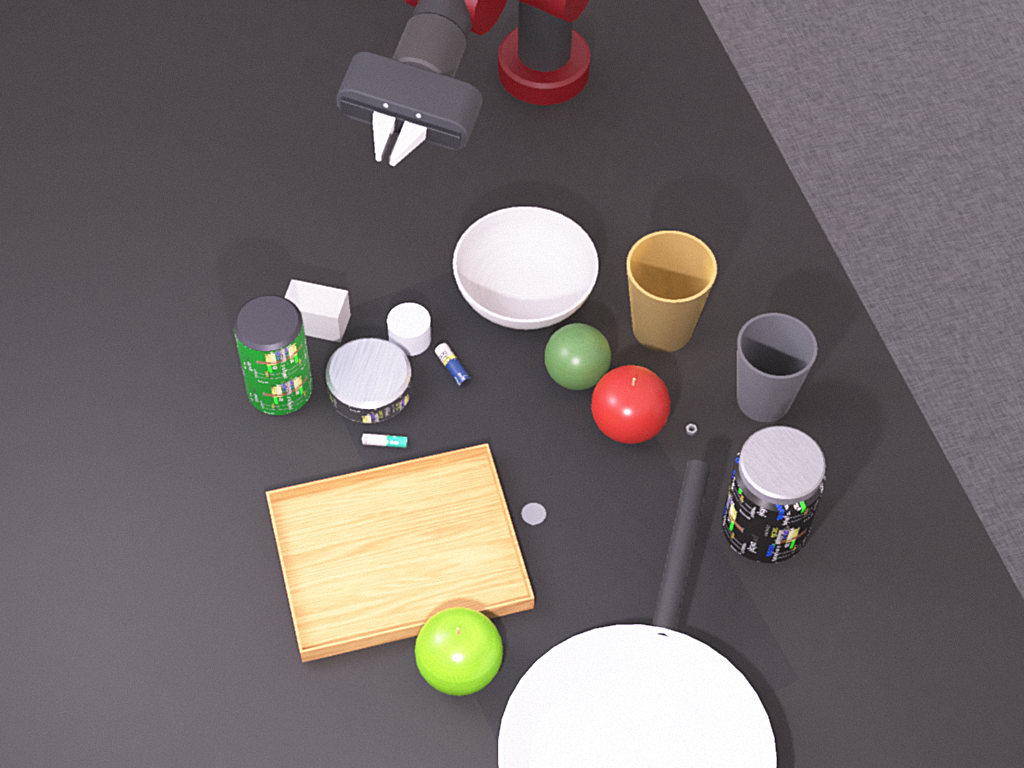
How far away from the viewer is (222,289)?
5.939 feet

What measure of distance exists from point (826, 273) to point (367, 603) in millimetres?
613

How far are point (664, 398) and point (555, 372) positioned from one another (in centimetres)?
11.4

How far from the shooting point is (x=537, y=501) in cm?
167.4

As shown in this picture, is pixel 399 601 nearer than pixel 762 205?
Yes

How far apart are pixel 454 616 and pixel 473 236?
45.3cm

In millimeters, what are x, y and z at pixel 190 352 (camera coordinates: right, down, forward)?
(-330, -32, 1765)

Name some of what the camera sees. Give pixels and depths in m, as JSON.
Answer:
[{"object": "tray", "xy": [396, 550], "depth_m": 1.639}, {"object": "coin", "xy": [533, 514], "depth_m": 1.663}]

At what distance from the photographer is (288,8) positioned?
2039 millimetres

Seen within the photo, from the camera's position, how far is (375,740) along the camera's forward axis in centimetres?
153.7

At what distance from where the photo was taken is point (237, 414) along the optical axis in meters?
1.725

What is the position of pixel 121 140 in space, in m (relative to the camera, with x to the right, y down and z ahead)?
(-0.437, -0.272, 1.922)

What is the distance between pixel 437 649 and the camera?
151.3cm

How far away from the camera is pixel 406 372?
171.3 cm

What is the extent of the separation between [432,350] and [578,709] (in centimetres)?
42.0

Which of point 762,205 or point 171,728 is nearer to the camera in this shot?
point 171,728

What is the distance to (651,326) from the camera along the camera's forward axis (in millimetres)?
1731

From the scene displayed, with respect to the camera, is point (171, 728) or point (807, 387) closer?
point (171, 728)
